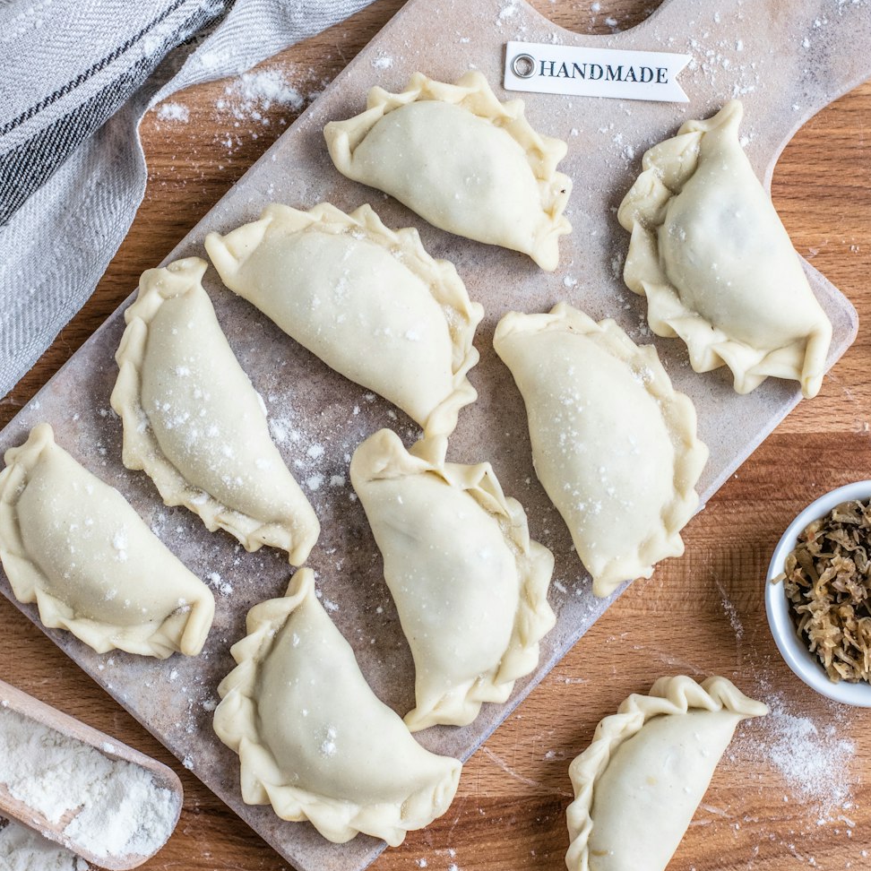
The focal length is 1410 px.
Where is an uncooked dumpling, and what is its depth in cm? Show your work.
Pixel: (454, 576)
Endpoints: (385, 428), (496, 702)
Apparent span = sqrt((496 - 385)**2 + (702 - 428)**2) = 296 px
Actual span ~ 9.0 cm
Depth = focal length * actual span / apparent span = 1410 * 9.0 / 296 = 42.9 cm
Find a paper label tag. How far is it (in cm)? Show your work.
Pixel: (593, 72)
Endpoints: (506, 65), (676, 78)
Apparent span = sqrt((676 - 506)**2 + (78 - 65)**2) = 170 px
Actual span ~ 5.4 cm
Depth = focal length * actual span / apparent span = 1410 * 5.4 / 170 = 44.8 cm
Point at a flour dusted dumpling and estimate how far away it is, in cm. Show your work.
Pixel: (202, 417)
Endpoints: (141, 278), (292, 561)
Apparent span = sqrt((292 - 141)**2 + (561 - 278)**2) = 321 px
Actual span ~ 9.7 cm
Depth = focal length * actual span / apparent span = 1410 * 9.7 / 321 = 42.6 cm
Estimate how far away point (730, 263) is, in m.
0.430
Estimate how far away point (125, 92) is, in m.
0.430
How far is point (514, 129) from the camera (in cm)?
43.8
